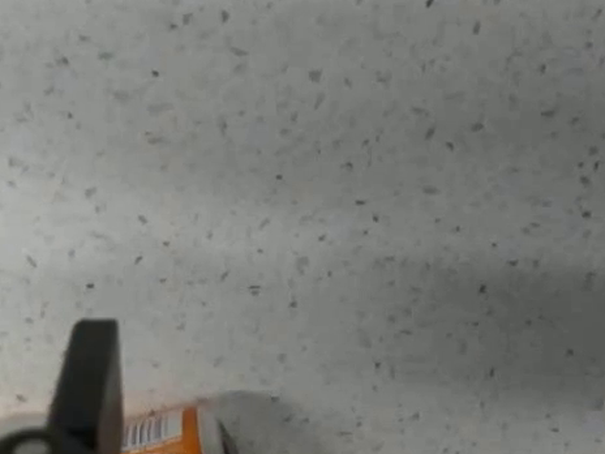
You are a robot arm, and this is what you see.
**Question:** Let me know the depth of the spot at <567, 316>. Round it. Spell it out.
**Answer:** Twenty-nine centimetres

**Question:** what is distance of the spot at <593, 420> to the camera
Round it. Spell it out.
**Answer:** Thirty centimetres

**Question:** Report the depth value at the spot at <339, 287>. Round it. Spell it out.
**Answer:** Twenty-seven centimetres

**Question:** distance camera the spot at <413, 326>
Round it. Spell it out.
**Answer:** Twenty-eight centimetres

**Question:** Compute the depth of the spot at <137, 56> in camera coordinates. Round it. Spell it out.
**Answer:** Twenty-three centimetres

